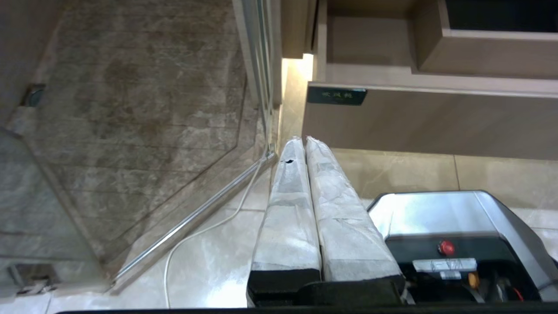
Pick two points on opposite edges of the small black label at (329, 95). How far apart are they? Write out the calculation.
Real size: about 8.8 cm
Edge pixels: (307, 94), (365, 97)
Apparent size = sqrt((365 - 307)^2 + (97 - 94)^2) = 58 px
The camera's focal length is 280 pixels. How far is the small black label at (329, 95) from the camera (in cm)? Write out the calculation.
Distance from the camera = focal length * real size / apparent size = 280 * 8.8 / 58 = 42.5 cm
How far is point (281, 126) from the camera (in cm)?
83.1
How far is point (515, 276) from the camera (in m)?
0.502
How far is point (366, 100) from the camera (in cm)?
43.5
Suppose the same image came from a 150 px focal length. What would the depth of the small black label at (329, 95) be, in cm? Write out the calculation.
Distance from the camera = focal length * real size / apparent size = 150 * 8.8 / 58 = 22.8 cm
